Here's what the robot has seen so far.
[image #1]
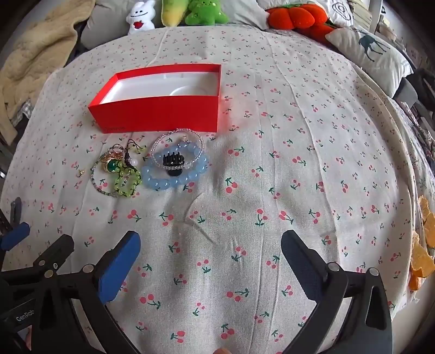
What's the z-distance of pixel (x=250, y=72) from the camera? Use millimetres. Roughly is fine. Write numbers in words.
Two hundred sixty-three millimetres.
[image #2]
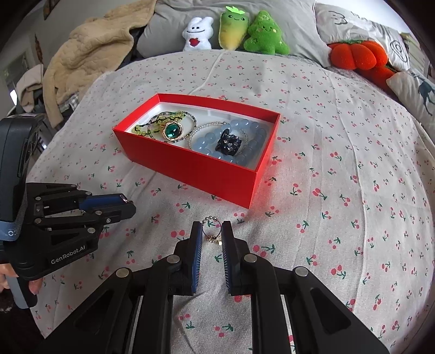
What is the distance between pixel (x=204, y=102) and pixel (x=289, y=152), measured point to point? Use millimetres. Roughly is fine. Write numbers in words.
One hundred twenty-four millimetres.
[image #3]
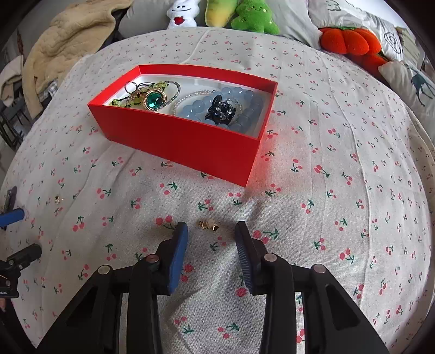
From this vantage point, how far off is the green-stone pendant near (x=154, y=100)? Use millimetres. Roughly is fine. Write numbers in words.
One hundred thirty-four millimetres.
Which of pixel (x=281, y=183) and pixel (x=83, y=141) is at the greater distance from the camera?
Pixel (x=83, y=141).
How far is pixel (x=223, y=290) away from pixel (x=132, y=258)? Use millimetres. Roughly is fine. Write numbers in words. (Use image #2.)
Eighty-nine millimetres.
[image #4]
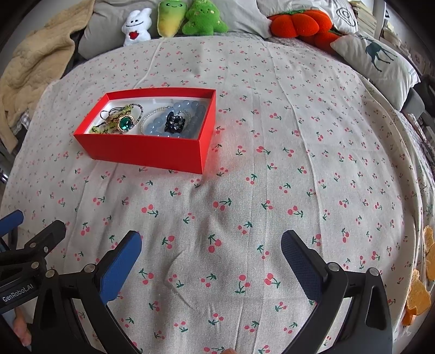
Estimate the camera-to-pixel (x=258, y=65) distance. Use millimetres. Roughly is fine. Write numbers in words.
Three hundred five millimetres.
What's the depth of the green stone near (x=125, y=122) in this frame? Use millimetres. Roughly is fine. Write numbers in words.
One hundred seventy-three millimetres.
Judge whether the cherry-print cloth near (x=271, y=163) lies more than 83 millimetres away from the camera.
Yep.
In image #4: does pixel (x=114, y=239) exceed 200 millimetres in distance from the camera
Nope.
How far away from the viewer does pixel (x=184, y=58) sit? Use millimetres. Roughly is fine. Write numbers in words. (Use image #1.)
Two hundred eighty-eight millimetres.
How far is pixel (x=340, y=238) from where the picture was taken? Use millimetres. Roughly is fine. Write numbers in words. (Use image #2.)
One hundred twenty-one millimetres.
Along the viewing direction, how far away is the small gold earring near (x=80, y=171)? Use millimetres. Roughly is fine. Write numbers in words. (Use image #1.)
One hundred eighty millimetres.
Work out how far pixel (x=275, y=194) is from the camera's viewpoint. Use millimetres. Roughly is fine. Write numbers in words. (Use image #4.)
One hundred seventy-one millimetres.
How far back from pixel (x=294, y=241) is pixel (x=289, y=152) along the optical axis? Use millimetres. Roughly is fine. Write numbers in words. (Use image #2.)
Sixty-four millimetres.
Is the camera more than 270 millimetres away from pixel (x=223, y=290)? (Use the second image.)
Nope.
